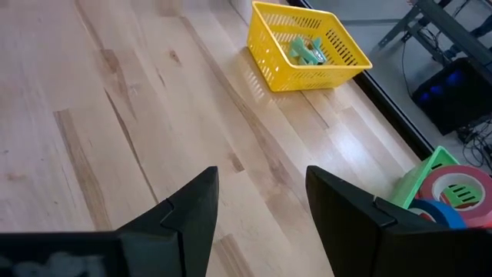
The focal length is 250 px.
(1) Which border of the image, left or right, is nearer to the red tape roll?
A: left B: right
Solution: B
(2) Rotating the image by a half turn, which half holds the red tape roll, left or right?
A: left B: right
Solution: A
